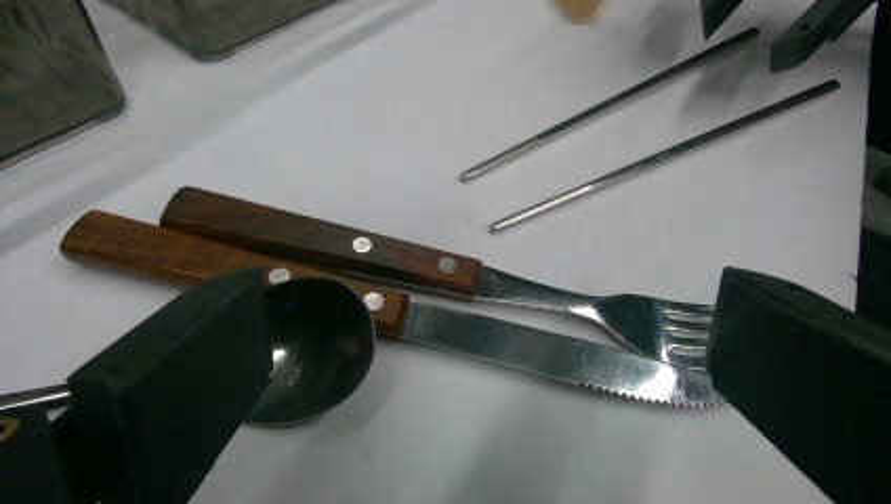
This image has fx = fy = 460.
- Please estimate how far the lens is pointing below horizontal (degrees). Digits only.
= 54
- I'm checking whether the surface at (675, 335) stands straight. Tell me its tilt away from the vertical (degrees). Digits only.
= 87
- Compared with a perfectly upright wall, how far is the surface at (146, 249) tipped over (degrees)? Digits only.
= 81
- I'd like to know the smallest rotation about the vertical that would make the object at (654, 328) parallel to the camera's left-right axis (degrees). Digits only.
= 8
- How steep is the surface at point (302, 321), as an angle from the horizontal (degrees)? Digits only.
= 27
